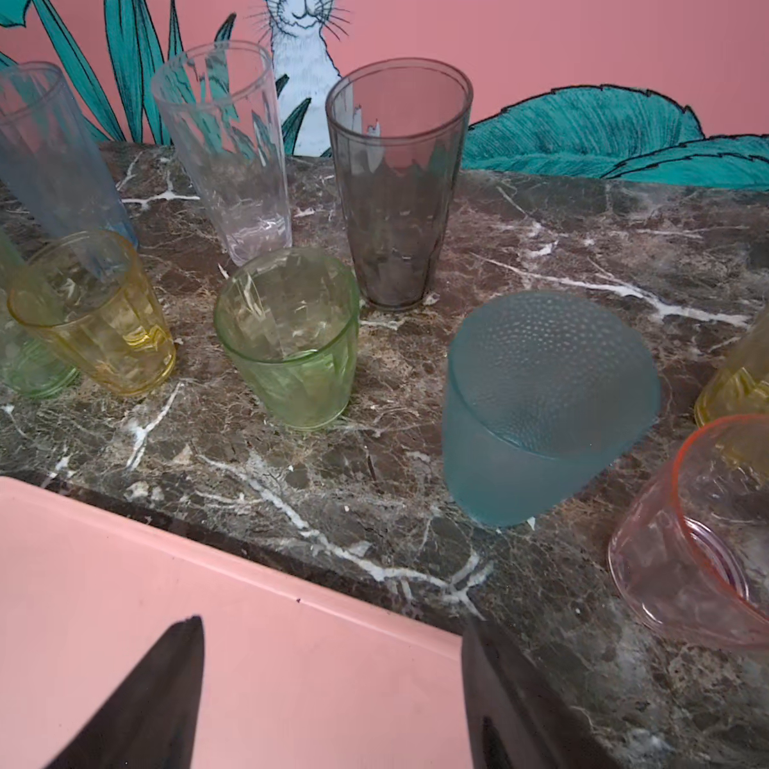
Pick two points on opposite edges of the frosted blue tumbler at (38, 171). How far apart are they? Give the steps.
True size ≈ 7.2 cm
Opposite edges: (8, 186), (95, 144)
Apparent size = √((95 - 8)² + (186 - 144)²) = 97 px
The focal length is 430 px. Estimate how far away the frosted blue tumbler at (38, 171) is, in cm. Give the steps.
Distance from the camera = focal length · true size / apparent size = 430 · 7.2 / 97 = 31.9 cm
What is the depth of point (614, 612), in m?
0.229
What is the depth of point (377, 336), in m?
0.341
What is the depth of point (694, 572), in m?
0.160
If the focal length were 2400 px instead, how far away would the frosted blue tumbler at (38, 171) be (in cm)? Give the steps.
Distance from the camera = focal length · true size / apparent size = 2400 · 7.2 / 97 = 178.1 cm
